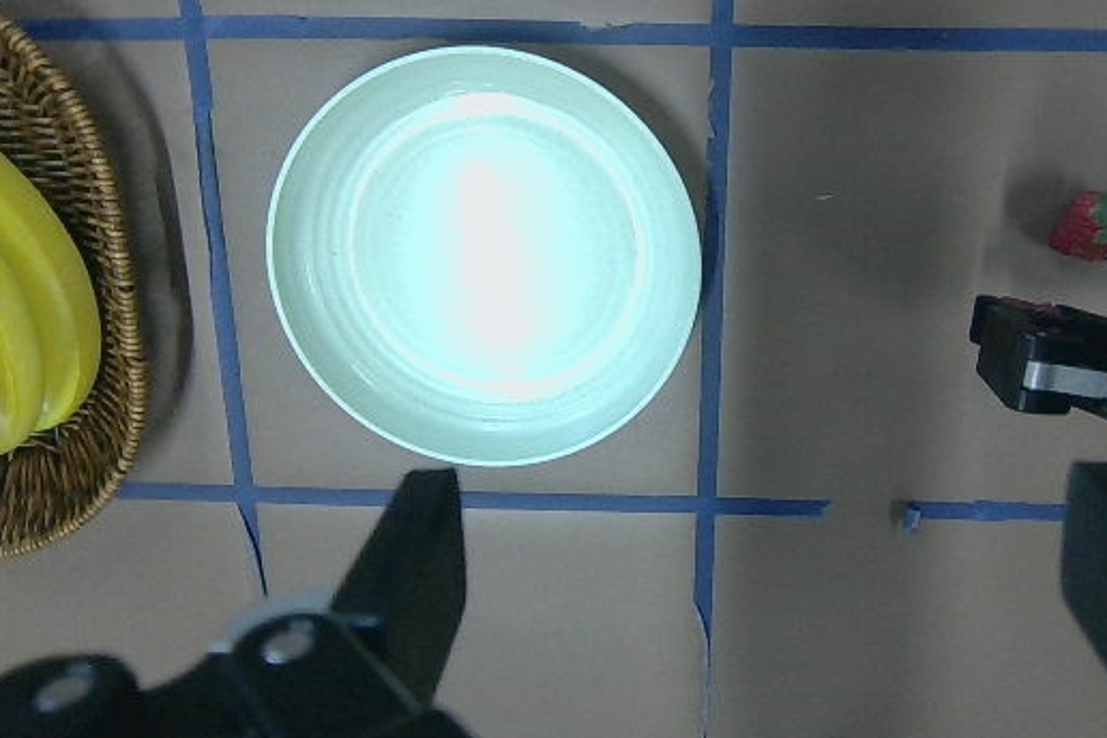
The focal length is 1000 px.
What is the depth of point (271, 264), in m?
0.452
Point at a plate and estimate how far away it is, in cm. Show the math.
Position in the image: (483, 239)
Edges: (267, 256), (698, 256)
Size in pixels = 698 - 267 = 431 px
True size ≈ 19.5 cm
Distance from the camera = focal length × true size / size in pixels = 1000 × 19.5 / 431 = 45.2 cm
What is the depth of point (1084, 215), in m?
0.445
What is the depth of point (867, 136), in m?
0.460
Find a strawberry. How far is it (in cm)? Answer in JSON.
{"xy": [1097, 228], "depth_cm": 44.0}
